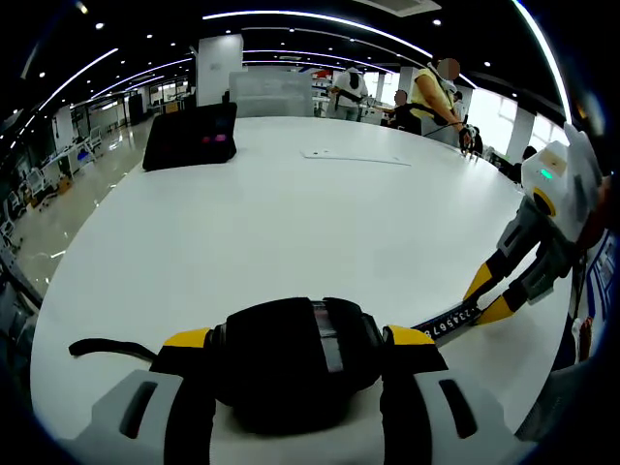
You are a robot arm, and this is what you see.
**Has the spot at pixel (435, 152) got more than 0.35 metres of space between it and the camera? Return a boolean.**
True

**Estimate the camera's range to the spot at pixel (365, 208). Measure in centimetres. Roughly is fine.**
About 30 centimetres.

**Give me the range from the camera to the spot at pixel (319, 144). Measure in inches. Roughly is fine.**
About 21 inches.

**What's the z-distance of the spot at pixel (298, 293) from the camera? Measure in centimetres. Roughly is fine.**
About 18 centimetres.

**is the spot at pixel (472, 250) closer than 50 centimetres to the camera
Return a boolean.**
True

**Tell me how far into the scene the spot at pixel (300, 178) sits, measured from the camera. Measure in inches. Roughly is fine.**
About 14 inches.

